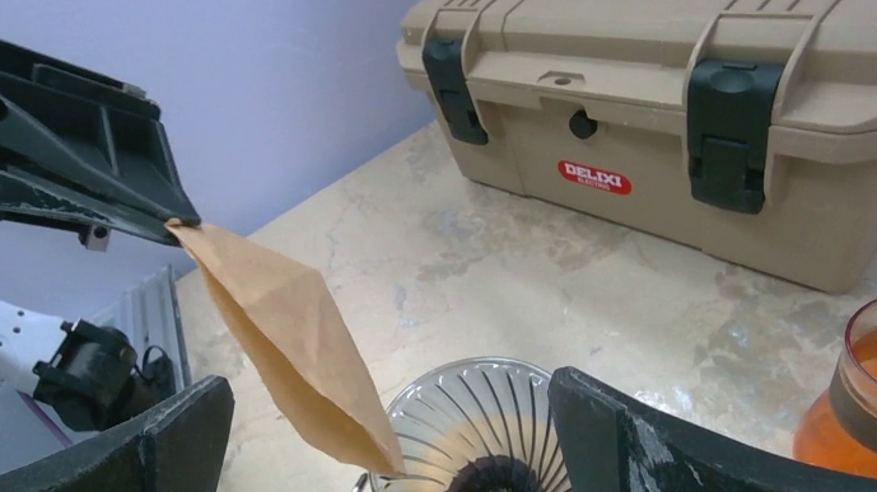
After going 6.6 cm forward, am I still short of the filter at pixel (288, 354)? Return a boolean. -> False
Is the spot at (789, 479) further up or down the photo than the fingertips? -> Down.
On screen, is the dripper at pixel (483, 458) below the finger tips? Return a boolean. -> True.
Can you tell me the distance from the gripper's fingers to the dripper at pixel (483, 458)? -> 20.9 cm.
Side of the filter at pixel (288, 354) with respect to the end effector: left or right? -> Left.
